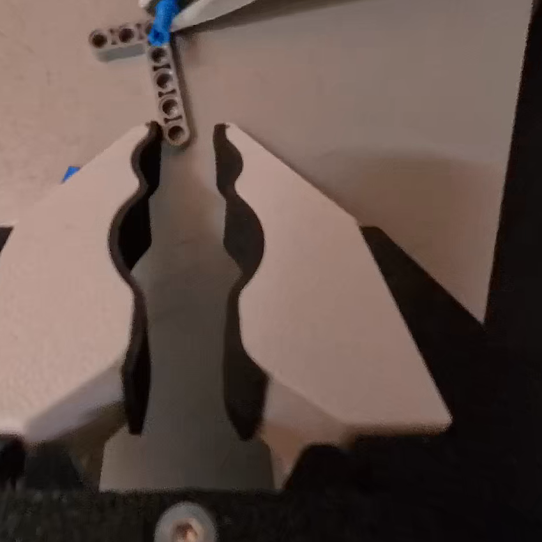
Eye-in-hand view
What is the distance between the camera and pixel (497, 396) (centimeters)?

7.7

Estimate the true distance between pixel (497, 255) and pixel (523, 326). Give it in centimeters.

2.1

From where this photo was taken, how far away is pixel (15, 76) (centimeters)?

13.8

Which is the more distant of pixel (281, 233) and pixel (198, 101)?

pixel (198, 101)

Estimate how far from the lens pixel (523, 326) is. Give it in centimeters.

16.6

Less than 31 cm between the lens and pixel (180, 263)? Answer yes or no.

Yes

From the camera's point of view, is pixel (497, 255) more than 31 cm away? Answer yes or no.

No

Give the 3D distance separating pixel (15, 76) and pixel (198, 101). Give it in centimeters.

5.6

